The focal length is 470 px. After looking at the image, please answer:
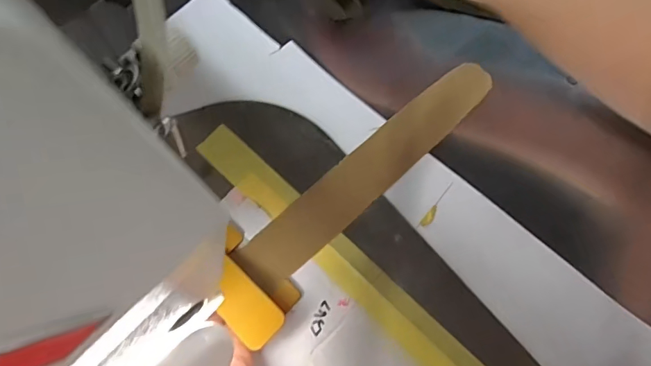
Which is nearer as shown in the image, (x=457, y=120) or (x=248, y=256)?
(x=248, y=256)

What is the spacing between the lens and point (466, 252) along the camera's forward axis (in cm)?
28.8

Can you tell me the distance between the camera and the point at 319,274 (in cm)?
28.3

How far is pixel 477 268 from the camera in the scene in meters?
0.29

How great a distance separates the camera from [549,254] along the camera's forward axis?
0.29 m

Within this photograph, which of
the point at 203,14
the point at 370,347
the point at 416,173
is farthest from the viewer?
the point at 203,14

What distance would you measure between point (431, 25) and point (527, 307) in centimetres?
23.4

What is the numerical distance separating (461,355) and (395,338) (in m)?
0.04

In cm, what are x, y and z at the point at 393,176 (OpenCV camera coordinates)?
(4.4, -0.4, 30.6)

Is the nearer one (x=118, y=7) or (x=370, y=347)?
(x=370, y=347)

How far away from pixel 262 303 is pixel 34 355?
0.18 meters

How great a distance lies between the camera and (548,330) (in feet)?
0.91

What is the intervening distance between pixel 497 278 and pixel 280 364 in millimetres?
138

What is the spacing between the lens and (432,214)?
0.30 metres

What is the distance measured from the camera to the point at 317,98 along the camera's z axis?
32.2 centimetres

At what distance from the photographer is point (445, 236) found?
0.957 ft

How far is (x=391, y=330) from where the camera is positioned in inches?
10.83

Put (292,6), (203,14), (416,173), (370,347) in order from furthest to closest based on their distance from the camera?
(292,6) → (203,14) → (416,173) → (370,347)

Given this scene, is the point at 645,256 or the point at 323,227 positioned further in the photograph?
the point at 645,256

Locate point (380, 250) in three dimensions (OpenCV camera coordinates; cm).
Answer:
(3.4, 4.1, 28.9)

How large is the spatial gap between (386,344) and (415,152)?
122mm

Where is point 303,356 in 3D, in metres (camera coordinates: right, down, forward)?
(-0.012, 0.099, 0.269)

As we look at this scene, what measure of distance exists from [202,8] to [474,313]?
10.90 inches
